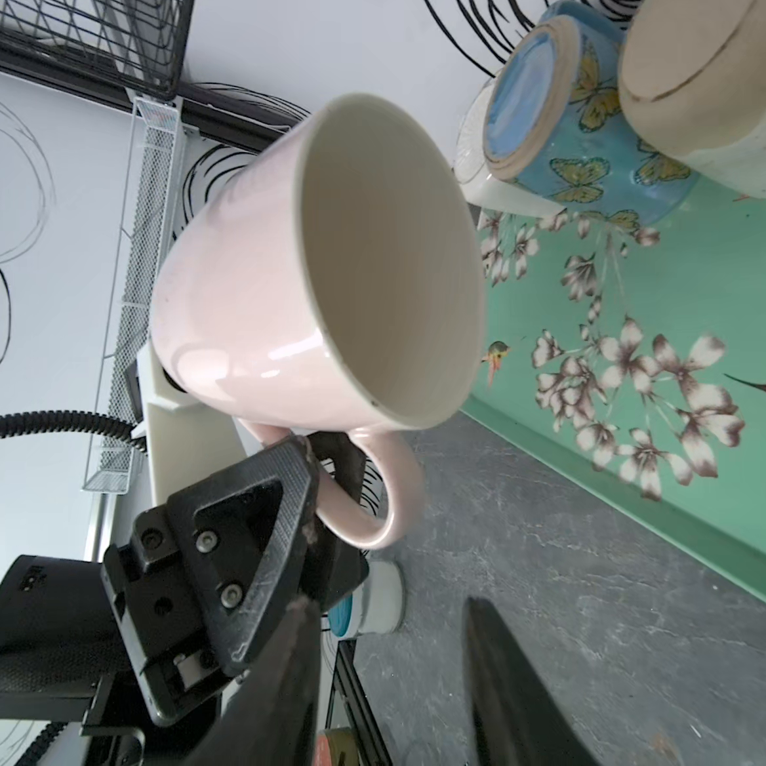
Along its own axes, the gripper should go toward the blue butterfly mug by 9.4 cm right and 8.4 cm up.
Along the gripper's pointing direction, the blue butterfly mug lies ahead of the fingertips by 20.9 cm.
